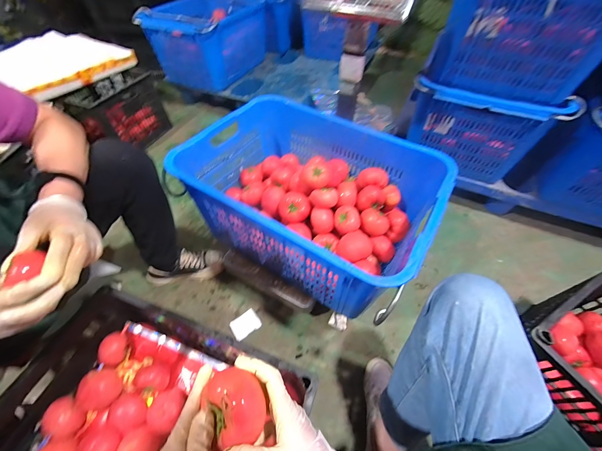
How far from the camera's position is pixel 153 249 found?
2.477 feet

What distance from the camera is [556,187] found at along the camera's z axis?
0.887m

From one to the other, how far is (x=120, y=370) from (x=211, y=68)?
1.461 metres

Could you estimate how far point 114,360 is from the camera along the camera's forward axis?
0.609 metres

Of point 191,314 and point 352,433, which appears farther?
point 191,314

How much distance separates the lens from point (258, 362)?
0.304 m

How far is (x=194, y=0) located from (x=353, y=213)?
196.3 cm

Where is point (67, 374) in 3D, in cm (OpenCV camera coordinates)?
(-54.1, 34.6, 59.9)

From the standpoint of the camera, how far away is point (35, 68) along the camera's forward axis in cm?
140.1

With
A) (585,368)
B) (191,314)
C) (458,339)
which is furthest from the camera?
(191,314)

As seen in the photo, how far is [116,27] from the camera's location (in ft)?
6.720

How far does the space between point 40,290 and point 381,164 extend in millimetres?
777

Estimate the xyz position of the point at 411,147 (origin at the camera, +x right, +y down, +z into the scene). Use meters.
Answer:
(0.299, -0.210, 0.698)

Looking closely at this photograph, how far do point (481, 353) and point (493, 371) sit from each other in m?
0.024

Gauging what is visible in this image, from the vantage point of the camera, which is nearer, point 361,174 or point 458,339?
point 458,339

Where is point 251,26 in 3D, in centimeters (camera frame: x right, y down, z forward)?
(-29.7, -118.8, 154.1)

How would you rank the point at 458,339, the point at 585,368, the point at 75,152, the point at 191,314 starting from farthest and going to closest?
the point at 191,314 > the point at 585,368 > the point at 75,152 > the point at 458,339

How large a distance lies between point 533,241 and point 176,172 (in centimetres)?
125.0

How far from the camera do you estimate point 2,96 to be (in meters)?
0.461

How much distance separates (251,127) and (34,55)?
5.278 ft

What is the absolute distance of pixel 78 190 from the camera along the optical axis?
0.473 metres

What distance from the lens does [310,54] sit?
1805 mm

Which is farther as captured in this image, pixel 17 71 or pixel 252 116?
pixel 17 71
